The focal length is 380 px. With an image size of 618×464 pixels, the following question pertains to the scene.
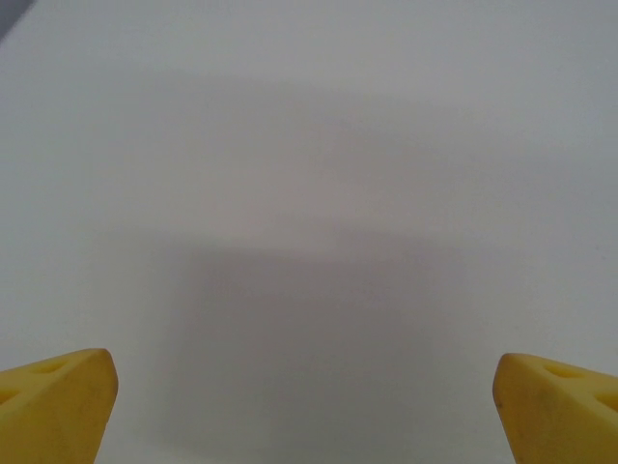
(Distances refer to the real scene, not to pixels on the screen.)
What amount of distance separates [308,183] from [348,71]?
0.079 metres

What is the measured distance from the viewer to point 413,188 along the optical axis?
0.593ft

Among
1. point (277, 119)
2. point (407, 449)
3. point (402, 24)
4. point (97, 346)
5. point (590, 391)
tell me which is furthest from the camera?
point (402, 24)

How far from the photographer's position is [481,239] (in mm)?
167

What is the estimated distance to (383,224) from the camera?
17.3 centimetres

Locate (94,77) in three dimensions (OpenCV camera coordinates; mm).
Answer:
(-127, -92, 224)

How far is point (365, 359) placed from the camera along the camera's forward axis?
0.148 m

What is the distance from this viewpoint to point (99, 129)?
206 mm

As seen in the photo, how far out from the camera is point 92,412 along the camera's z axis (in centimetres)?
8.5

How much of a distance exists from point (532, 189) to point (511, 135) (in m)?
0.033

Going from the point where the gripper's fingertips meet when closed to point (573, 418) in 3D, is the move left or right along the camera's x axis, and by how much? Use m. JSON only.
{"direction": "right", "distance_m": 0.048}

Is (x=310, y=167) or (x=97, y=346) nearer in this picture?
(x=97, y=346)

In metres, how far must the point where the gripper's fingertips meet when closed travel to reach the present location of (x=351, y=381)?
0.058

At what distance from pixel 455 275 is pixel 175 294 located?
120 mm

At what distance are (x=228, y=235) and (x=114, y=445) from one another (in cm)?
9.2

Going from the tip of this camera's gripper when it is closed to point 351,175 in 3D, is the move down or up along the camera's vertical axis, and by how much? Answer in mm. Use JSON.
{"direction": "up", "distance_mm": 62}

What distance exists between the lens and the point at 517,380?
0.282 ft

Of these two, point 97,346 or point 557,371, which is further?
point 97,346

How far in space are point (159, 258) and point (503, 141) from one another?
177mm

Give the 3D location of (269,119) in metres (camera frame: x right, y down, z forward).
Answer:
(-0.019, -0.061, 0.204)

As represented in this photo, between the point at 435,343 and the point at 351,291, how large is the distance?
0.038 meters

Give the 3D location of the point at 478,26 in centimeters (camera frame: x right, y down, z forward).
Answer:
(10.5, -12.5, 22.8)

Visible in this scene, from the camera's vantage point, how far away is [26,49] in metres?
0.238

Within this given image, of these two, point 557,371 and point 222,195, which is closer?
point 557,371

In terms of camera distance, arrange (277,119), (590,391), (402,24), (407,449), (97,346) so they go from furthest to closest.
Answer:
(402,24) → (277,119) → (97,346) → (407,449) → (590,391)

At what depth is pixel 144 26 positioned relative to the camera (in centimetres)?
24.4

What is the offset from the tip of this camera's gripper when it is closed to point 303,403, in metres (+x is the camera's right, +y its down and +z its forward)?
(-0.003, 0.030, 0.049)
